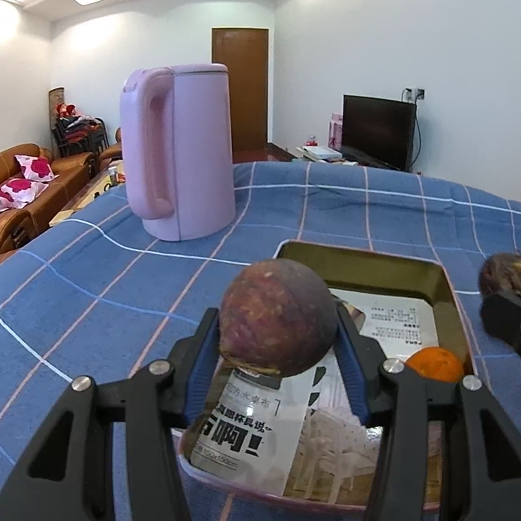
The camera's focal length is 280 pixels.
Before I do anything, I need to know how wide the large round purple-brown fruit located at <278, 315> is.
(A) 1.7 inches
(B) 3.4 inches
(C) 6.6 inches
A
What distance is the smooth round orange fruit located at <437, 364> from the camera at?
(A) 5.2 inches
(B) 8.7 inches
A
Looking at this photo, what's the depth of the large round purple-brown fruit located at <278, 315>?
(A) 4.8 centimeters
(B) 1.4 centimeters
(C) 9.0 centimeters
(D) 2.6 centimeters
C
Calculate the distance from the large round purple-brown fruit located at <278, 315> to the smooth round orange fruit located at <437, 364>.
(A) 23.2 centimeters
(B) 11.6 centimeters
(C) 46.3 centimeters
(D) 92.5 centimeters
B
